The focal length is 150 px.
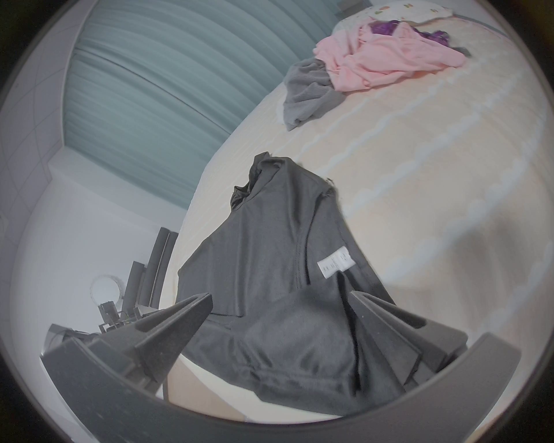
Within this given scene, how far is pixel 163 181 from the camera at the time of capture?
1.917 metres

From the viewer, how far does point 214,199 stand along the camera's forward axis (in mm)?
548

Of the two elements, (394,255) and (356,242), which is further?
(356,242)

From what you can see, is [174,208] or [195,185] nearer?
[195,185]

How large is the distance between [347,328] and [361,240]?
0.079 meters

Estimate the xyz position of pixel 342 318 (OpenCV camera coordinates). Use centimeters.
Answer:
(5.4, 8.0, 10.5)

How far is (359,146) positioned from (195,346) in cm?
47.4

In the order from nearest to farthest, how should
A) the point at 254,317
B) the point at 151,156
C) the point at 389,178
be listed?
the point at 389,178 < the point at 254,317 < the point at 151,156

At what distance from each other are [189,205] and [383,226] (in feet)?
9.323

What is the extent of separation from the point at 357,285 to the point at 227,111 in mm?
1660

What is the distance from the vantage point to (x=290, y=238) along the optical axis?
0.185 meters

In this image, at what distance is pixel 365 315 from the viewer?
2.64 inches

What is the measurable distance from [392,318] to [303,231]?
0.132 m

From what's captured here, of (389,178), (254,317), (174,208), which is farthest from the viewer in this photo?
(174,208)

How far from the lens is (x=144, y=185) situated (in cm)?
191.5

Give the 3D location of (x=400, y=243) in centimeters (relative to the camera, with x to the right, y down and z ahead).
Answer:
(10.4, 1.9, 10.4)

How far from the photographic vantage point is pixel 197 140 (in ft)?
4.707

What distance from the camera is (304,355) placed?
0.356 feet

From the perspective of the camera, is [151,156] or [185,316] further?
[151,156]

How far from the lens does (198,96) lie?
1050mm

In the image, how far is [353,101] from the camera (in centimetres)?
21.0

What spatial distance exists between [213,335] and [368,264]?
271 millimetres

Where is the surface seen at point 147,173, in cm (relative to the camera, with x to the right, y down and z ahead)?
(-193.4, -71.6, 174.4)
